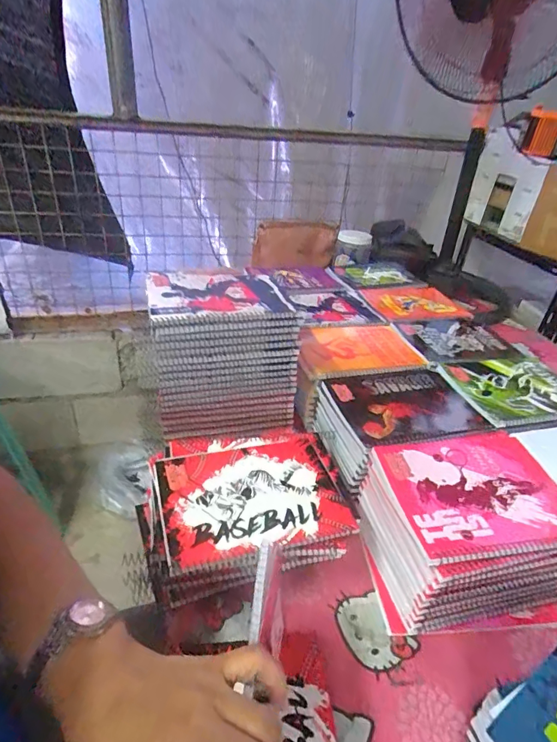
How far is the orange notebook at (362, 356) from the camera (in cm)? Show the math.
Opposite edges: (299, 362), (424, 357)
Physical size ≈ 21.9 cm
Apparent size = √((424 − 299)² + (362 − 357)²) = 125 px
Focal length ≈ 430 px
Depth = focal length × physical size ÷ apparent size = 430 × 21.9 ÷ 125 = 75.3 cm
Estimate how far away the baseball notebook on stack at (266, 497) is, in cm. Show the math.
Opposite edges: (161, 540), (351, 508)
Physical size ≈ 22.0 cm
Apparent size = √((351 − 161)² + (540 − 508)²) = 193 px
Depth = focal length × physical size ÷ apparent size = 430 × 22.0 ÷ 193 = 49.0 cm
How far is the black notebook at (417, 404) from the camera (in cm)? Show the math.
Opposite edges: (320, 387), (492, 428)
Physical size ≈ 25.6 cm
Apparent size = √((492 − 320)² + (428 − 387)²) = 177 px
Depth = focal length × physical size ÷ apparent size = 430 × 25.6 ÷ 177 = 62.2 cm
